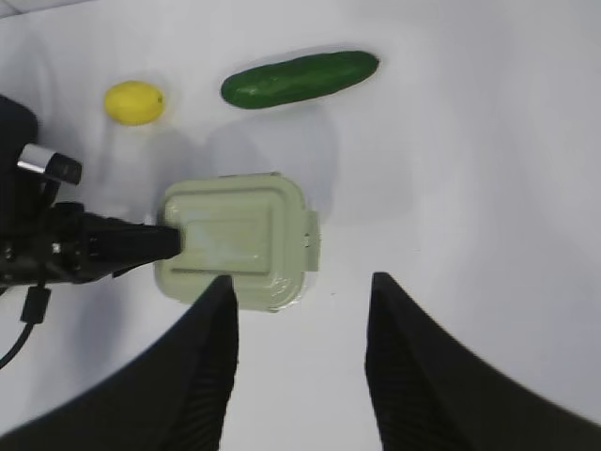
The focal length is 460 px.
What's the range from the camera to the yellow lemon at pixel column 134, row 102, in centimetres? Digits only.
51.5
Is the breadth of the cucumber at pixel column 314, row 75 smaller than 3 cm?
no
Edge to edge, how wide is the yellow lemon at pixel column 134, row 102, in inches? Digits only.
2.5
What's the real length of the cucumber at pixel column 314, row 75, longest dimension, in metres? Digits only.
0.171
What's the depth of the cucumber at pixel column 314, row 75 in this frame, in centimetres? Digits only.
48.9
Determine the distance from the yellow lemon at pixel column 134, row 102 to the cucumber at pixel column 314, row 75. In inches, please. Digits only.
7.9
